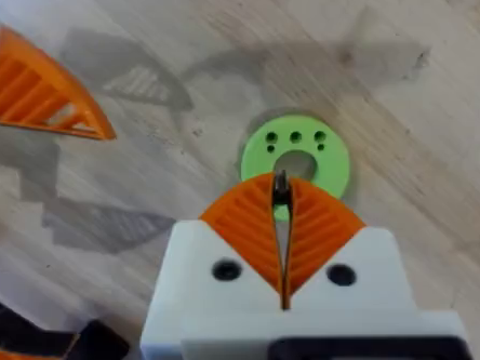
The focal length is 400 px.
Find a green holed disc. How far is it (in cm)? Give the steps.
Location: (290, 133)
Opposite edges: (246, 142), (348, 161)
Span in pixels = sqrt((348 - 246)**2 + (161 - 142)**2) = 104 px
Real span ~ 8.5 cm
Distance = focal length * real span / span in pixels = 400 * 8.5 / 104 = 32.7 cm
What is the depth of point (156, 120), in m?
0.326
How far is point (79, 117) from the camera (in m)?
0.165
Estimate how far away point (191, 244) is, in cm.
12.8
